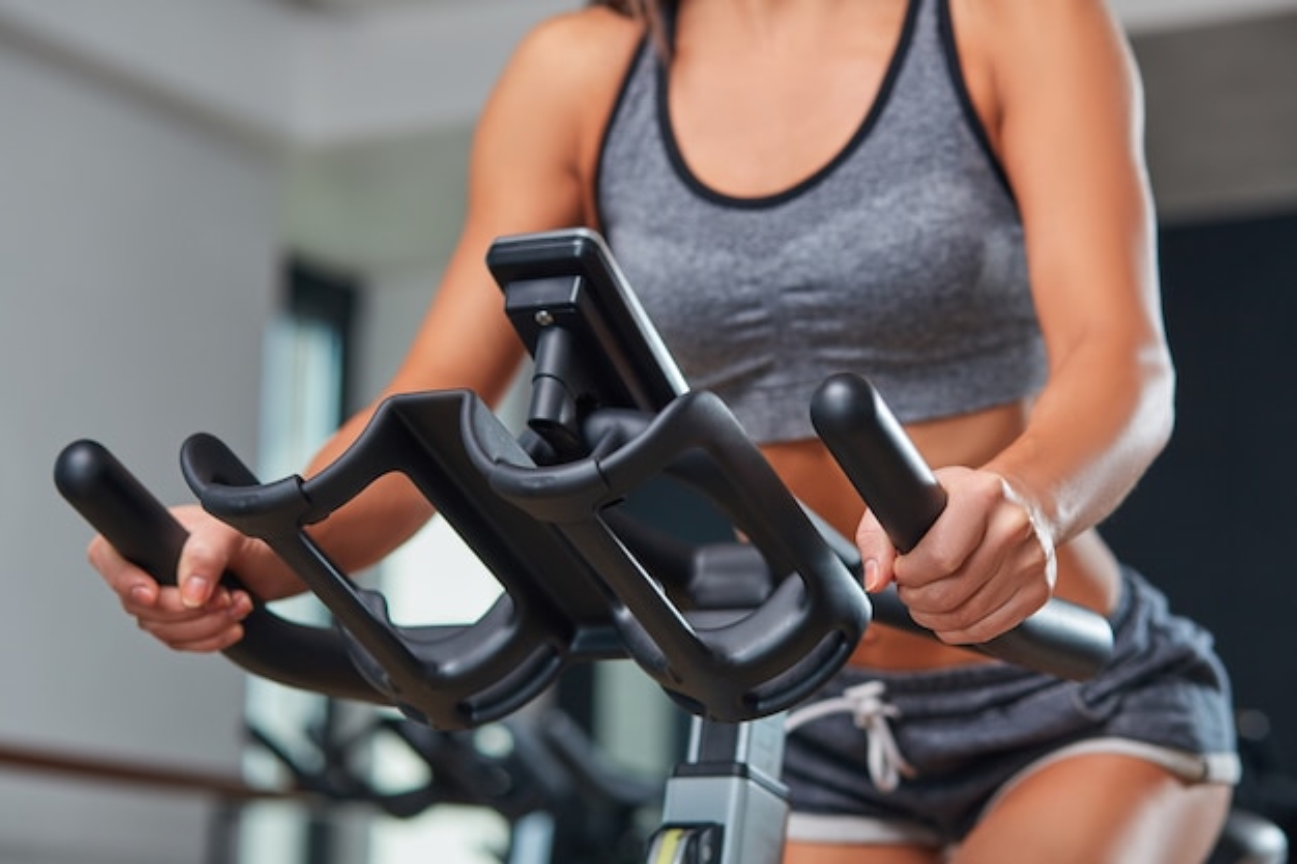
Input: Is the handlebar end grip located at (877, 456) nearer to the point the photo was taken from than the gray shorts? True or false?
Output: true
Input: What is the distance between the camera and the white drawstring knot, in feet? Just the number.
Output: 7.0
Input: whether the spot at (860, 1) is farther from the viewer than the spot at (218, 463)
True or false?
Output: true
Input: Compute the norm of the vector from the black handlebar grip located at (162, 556) to the gray shorts located at (1003, 732). (Unit: feet) Just the number.
Output: 1.9
Input: How far back from the lens is the black handlebar grip located at (162, 556), in feet? Just the number.
Output: 6.0
Input: Give the depth of the spot at (257, 608) relative to the camera. (Unit: feet) Just the number.
Output: 6.2
Input: Please report the distance between the lens and the spot at (935, 506). (Unit: feet) Just the number.
Output: 5.0
